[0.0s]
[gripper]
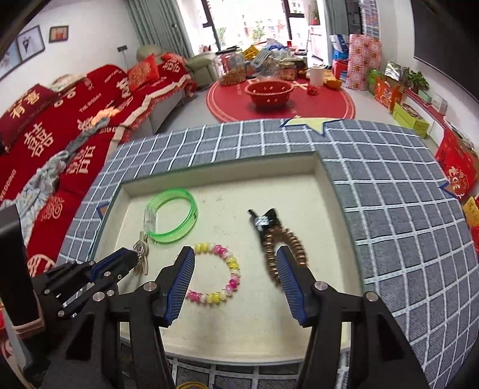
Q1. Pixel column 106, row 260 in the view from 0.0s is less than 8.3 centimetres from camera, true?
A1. No

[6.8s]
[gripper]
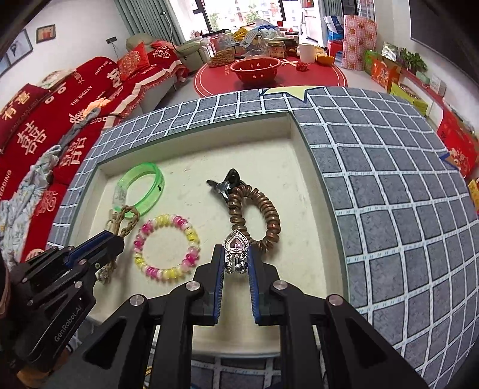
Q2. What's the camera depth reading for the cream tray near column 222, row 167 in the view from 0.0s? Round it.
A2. 23 centimetres

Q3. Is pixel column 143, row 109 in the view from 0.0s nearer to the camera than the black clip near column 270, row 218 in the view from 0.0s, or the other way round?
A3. The black clip near column 270, row 218 in the view from 0.0s

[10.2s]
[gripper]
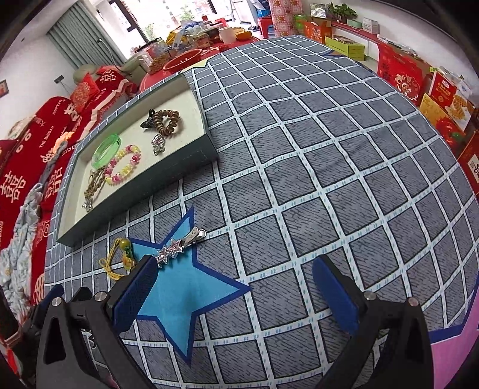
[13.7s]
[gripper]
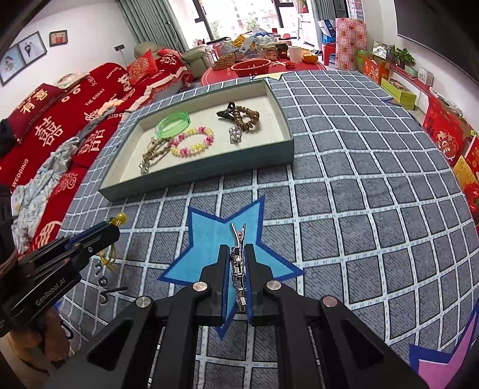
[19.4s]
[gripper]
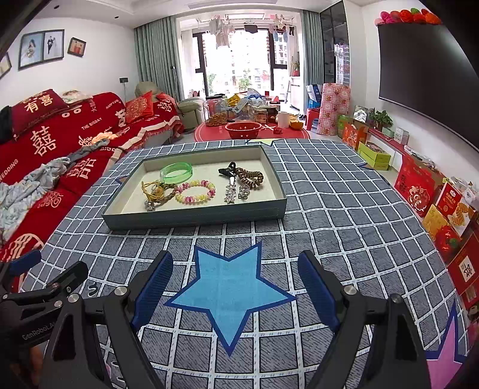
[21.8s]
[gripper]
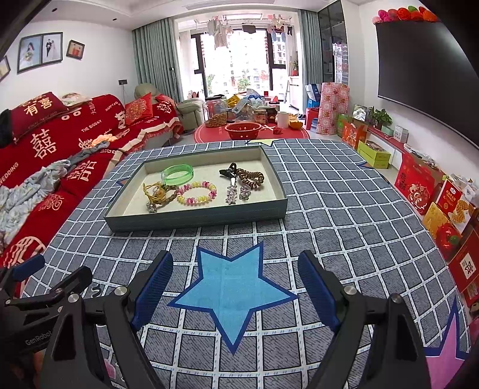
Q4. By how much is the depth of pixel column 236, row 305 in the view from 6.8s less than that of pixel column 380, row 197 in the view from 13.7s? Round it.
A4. 3 centimetres

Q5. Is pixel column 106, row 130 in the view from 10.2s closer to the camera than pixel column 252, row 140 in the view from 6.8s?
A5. No

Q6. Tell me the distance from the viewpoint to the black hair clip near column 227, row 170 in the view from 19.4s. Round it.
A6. 35 centimetres

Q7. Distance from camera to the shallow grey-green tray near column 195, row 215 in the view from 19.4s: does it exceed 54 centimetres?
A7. No

